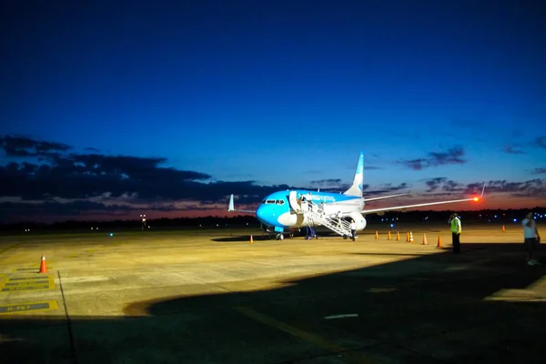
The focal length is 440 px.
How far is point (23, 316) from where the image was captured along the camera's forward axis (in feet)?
26.1

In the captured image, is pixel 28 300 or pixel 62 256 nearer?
pixel 28 300

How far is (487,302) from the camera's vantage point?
329 inches

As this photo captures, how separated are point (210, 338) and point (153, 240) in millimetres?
29195

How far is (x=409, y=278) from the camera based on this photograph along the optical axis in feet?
38.1

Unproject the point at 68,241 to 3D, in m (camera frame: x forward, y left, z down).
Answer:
(35.34, 16.50, 4.81)

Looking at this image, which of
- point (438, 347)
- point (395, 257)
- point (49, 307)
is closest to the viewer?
point (438, 347)

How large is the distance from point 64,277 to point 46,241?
26.3m

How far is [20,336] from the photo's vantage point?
654cm

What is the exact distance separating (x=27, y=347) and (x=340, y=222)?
26.3 m

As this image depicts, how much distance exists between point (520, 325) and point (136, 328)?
234 inches

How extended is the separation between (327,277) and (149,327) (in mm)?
6359

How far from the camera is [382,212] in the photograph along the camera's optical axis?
3669 cm

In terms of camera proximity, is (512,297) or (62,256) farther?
(62,256)

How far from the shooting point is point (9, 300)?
377 inches

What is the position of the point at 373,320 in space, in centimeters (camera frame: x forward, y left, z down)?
(716, -165, 227)

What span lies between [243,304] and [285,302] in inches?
33.0

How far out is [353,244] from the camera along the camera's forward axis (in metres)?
25.7

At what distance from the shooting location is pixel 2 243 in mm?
34625

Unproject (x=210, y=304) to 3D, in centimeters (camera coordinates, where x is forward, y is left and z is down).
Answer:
(877, 125, 245)

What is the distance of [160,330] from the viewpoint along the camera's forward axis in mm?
6797

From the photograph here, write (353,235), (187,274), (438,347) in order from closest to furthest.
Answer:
1. (438,347)
2. (187,274)
3. (353,235)

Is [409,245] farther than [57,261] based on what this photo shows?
Yes
